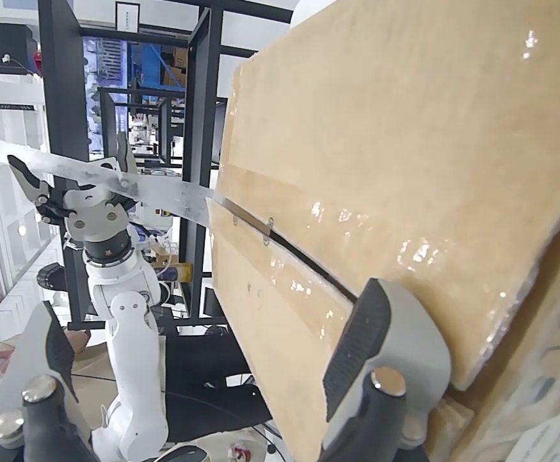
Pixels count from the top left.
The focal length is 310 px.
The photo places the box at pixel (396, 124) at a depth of 11.3 centimeters.
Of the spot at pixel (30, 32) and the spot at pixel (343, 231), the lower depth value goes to the spot at pixel (343, 231).
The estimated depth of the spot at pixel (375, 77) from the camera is 12.3 centimeters.
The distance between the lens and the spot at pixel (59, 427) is 5.5 centimeters.
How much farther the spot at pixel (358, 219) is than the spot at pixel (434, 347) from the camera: 4.3 centimeters.
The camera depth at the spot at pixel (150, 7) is 320.5 centimeters.
